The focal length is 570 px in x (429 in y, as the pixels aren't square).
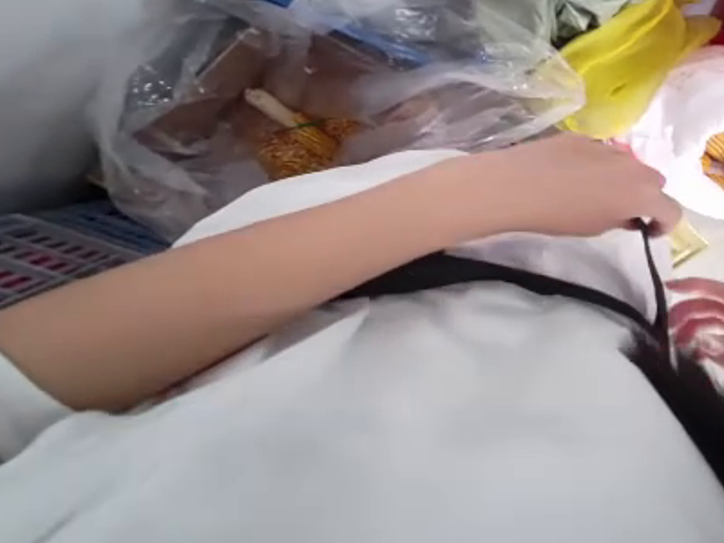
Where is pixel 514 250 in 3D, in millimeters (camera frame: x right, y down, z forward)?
(78, -10, 315)

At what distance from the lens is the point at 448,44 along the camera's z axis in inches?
27.99

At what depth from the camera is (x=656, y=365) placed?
0.248 metres

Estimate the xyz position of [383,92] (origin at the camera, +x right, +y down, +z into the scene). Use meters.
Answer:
(0.014, -0.356, 0.872)

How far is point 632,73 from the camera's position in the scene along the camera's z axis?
2.427ft

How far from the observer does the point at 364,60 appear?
83.8 cm

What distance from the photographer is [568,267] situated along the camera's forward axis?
1.028ft

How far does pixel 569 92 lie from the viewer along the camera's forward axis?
74.4 cm

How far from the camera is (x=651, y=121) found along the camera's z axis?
0.763 metres

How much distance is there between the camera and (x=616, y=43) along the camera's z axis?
700mm

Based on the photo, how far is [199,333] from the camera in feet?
0.808
